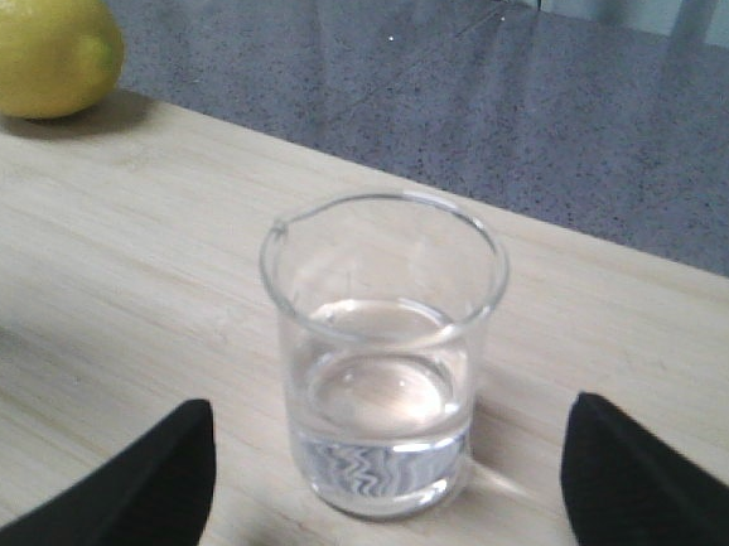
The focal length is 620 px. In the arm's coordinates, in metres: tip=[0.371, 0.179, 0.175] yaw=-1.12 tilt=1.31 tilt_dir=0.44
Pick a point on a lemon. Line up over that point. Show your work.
Lemon: pixel (57, 39)
Spot straight below the gripper: (399, 545)
Gap right in the image ≈ -0.133 m
Gap up in the image ≈ 0.180 m
Image right, in the arm's axes = (cos(yaw), sin(yaw)) = (cos(-1.12), sin(-1.12)) = (0.436, -0.900)
Image up, in the arm's axes = (-sin(yaw), cos(yaw)) = (0.900, 0.436)
Move = gap right · image right + gap up · image up = -0.133 · (0.436, -0.900) + 0.180 · (0.900, 0.436) = (0.104, 0.198) m
Goal = tip + move = (0.371, 0.179) + (0.104, 0.198) = (0.475, 0.377) m
Distance to move = √(0.104² + 0.198²) = 0.224 m
Already lined up (within 0.02 m)? 0.224 ≥ 0.02, so no
